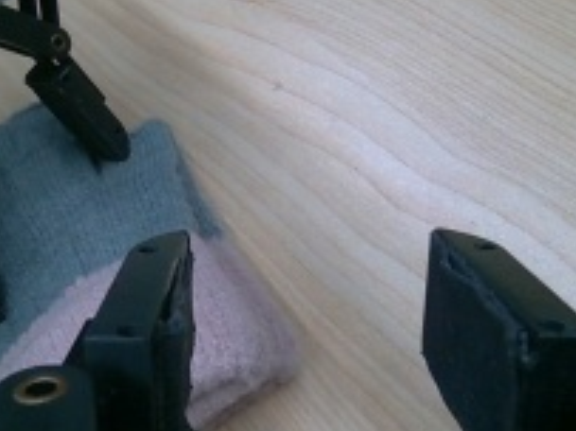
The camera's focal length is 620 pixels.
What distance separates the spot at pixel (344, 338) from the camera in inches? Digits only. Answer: 7.4
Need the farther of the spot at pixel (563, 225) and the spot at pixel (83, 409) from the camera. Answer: spot at pixel (563, 225)
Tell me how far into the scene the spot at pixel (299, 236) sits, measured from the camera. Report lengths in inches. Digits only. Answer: 8.2
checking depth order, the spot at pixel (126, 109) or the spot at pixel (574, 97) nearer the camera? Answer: spot at pixel (574, 97)
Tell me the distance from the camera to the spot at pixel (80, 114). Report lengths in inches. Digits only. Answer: 8.2
